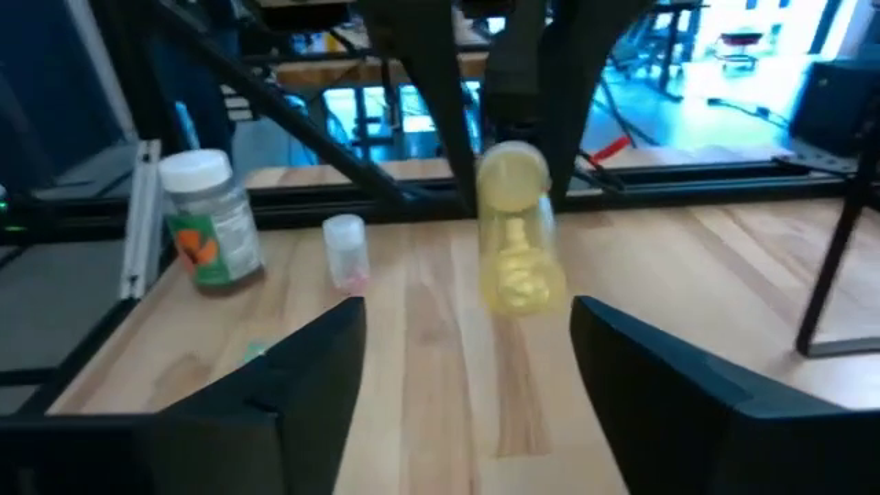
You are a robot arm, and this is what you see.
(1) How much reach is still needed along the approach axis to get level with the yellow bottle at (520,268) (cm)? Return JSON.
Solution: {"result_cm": 1.9}
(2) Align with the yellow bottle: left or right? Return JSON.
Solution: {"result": "right"}
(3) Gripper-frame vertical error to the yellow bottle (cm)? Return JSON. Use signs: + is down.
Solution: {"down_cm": -0.4}
